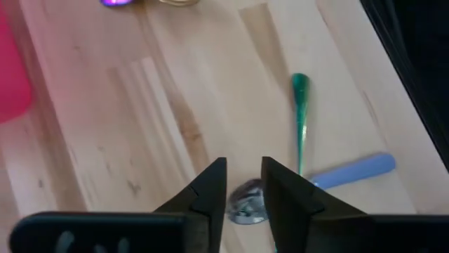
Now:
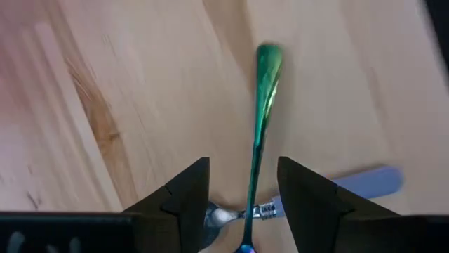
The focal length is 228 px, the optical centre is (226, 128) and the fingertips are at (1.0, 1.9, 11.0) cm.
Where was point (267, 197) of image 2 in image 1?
[308, 177]
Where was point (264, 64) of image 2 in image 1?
[298, 86]
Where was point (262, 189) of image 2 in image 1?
[305, 171]
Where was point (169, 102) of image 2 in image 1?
[234, 112]
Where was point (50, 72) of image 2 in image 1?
[151, 92]
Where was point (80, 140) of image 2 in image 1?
[171, 140]
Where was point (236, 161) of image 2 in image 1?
[283, 152]
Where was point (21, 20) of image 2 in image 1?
[131, 56]
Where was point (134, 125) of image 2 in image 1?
[211, 128]
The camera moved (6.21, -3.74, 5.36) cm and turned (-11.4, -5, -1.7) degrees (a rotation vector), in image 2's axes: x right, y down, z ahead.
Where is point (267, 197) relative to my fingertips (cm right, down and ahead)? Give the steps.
In image 1: (308, 177)
Lens distortion: small
With the camera's turn undone = (308, 177) rotated by (11.4, 5, 1.7) degrees = (328, 134)
Shift in y = 134 - 197 = -63 px
Pixels from centre = 134 - 128 = 6 px
Depth = (focal length × move down - pixels from centre × move ahead) / shift = (228 × (-3.74) - 6 × 5.36) / (-63) = (-852.72 - 32.16) / (-63) = -884.88 / (-63) = 14.0 cm
Right of the camera = (x - centre x) × depth / focal length = (267 - 226) × 14.0 / 228 = 2.5 cm
Down from the camera = (y - centre y) × depth / focal length = (197 - 128) × 14.0 / 228 = 4.2 cm
Offset = (right, down, depth) - fingertips = (2.5, 4.2, 14.0) - (1.0, 1.9, 11.0) = (1.5, 2.3, 3.0) cm
Between the fingers? no
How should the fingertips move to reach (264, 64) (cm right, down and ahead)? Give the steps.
In image 1: (298, 86)
Lens distortion: small
With the camera's turn undone = (298, 86) rotated by (11.4, 5, 1.7) degrees = (328, 37)
Shift in x = 328 - 264 = 64 px
Pixels from centre = 328 - 226 = 102 px
Depth = (focal length × move right - pixels from centre × move ahead) / shift = (228 × 6.21 - 102 × 5.36) / 64 = (1415.88 - 546.72) / 64 = 869.16 / 64 = 13.6 cm
Right of the camera = (x - centre x) × depth / focal length = (264 - 226) × 13.6 / 228 = 2.3 cm
Down from the camera = (y - centre y) × depth / focal length = (64 - 128) × 13.6 / 228 = -3.8 cm
Offset = (right, down, depth) - fingertips = (2.3, -3.8, 13.6) - (1.0, 1.9, 11.0) = (1.3, -5.7, 2.6) cm
Between the fingers? no
